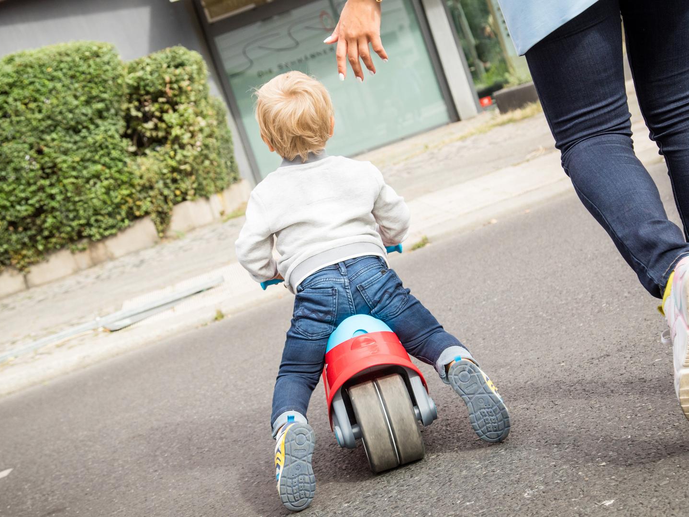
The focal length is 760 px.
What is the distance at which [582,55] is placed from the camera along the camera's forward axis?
1910mm

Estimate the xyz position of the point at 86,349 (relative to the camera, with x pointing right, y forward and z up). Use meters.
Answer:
(-2.03, 5.99, -0.71)

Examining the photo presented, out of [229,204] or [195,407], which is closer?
[195,407]

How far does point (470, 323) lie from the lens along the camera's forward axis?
3.99m

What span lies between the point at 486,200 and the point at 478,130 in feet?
14.6

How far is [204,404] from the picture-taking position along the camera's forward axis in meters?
4.01

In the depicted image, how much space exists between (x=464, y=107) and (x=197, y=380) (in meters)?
9.72

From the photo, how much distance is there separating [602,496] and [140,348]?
4693mm

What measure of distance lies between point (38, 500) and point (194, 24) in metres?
10.6

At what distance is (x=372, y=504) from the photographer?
2.26m

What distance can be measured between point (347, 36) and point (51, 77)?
7948 millimetres

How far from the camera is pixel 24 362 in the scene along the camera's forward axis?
6.07 m

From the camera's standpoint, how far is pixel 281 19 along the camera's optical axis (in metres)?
12.7

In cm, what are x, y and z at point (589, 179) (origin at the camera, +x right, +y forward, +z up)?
(64, 198, 21)

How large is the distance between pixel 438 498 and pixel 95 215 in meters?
8.04

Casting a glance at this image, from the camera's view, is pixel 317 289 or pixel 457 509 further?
pixel 317 289

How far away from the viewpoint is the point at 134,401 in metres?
4.51

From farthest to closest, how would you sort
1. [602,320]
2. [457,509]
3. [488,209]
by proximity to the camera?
[488,209]
[602,320]
[457,509]

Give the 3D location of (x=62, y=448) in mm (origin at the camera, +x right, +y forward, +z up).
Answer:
(-1489, 4016, -1004)

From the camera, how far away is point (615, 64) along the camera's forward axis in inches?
77.1

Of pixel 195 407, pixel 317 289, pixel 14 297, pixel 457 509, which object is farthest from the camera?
pixel 14 297

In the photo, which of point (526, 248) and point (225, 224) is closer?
point (526, 248)

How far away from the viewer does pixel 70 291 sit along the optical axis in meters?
8.57
